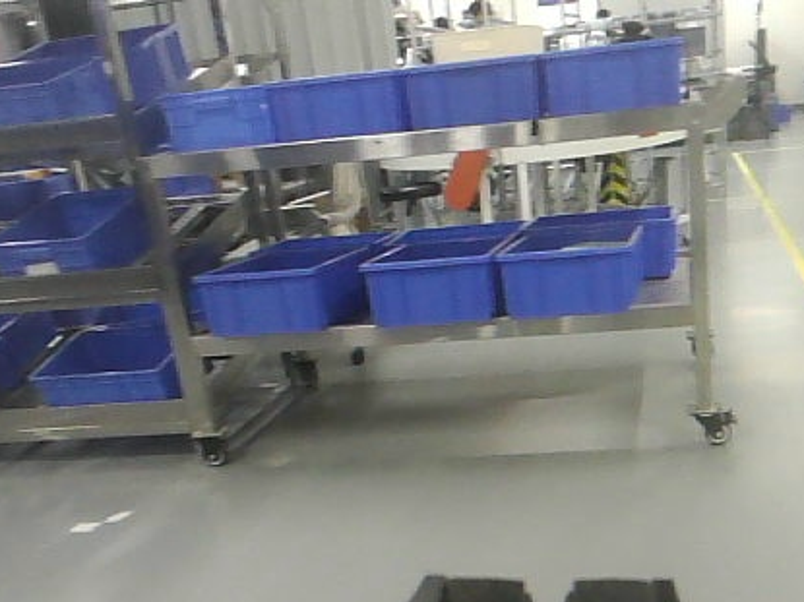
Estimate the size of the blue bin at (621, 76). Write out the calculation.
Real size ~ 31.3 cm
Opposite edges: (543, 84), (680, 71)
Size in pixels = sqrt((680 - 543)**2 + (84 - 71)**2) = 138 px
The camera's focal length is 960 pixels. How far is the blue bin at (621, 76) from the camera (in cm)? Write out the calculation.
Depth = focal length * real size / size in pixels = 960 * 31.3 / 138 = 217.7 cm
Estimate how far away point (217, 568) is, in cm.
223.7
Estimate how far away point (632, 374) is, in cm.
323.8
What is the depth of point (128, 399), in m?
2.663
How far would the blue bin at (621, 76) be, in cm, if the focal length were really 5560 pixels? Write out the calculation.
Depth = focal length * real size / size in pixels = 5560 * 31.3 / 138 = 1261.1 cm
